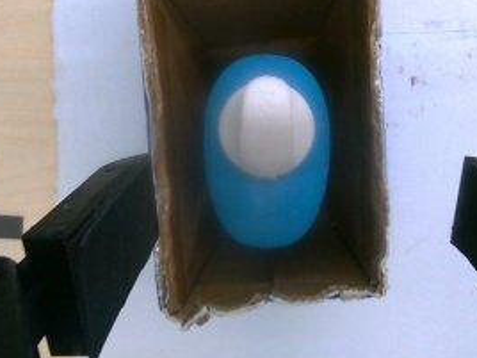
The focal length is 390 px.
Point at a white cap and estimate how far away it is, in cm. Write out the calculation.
Pixel: (267, 164)
Edge pixels: (228, 157), (305, 100)
Apparent span = sqrt((305 - 228)**2 + (157 - 100)**2) = 96 px
Actual span ~ 3.3 cm
Distance = focal length * actual span / apparent span = 390 * 3.3 / 96 = 13.4 cm
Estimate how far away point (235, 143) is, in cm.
13.1
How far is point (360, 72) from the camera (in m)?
0.178
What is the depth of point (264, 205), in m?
0.150
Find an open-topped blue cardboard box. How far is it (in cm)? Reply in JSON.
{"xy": [367, 114], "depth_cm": 17.0}
